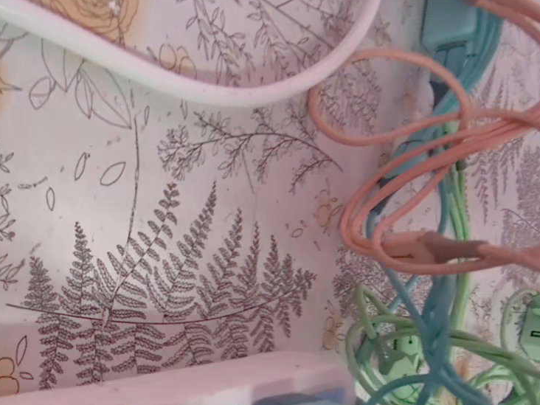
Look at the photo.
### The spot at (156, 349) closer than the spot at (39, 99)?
no

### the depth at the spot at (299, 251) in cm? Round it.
about 26 centimeters

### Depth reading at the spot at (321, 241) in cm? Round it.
about 27 centimeters

